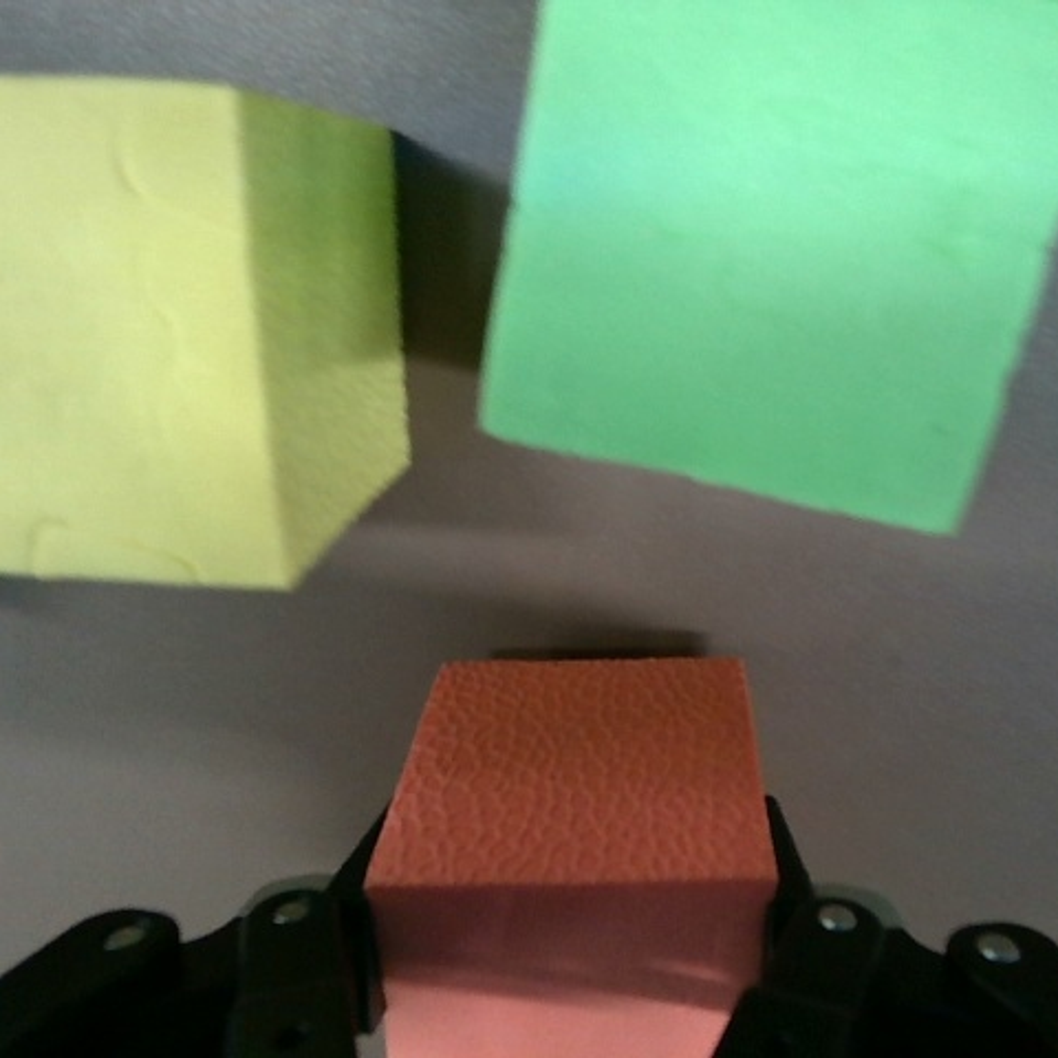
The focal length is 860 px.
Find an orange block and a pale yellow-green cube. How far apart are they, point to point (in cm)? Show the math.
Orange block: pixel (571, 876), depth: about 11.7 cm
Pale yellow-green cube: pixel (164, 358), depth: about 10.2 cm
Difference in the image plane: about 8.3 cm
Depth difference = 11.7 - 10.2 = 1.5 cm
Total distance = sqrt(difference in the image plane^2 + depth difference^2) = sqrt(8.3^2 + 1.5^2) = 8.4 cm
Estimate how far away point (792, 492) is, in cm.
10.6
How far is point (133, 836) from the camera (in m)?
0.204
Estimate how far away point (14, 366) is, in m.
0.103
